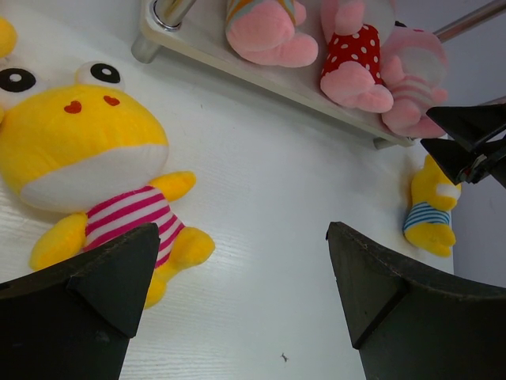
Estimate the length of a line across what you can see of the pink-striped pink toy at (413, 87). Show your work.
Real span ≈ 16.0 cm
Opposite edges: (413, 29), (413, 137)
Span in pixels = 137 - 29 = 108 px
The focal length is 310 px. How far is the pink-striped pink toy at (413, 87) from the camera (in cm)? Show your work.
Distance from the camera = focal length * real span / span in pixels = 310 * 16.0 / 108 = 45.9 cm
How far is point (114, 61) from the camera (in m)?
0.31
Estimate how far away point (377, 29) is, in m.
0.39
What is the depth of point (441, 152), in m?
0.47
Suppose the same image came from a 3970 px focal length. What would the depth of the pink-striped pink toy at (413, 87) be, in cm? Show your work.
Distance from the camera = focal length * real span / span in pixels = 3970 * 16.0 / 108 = 588.1 cm
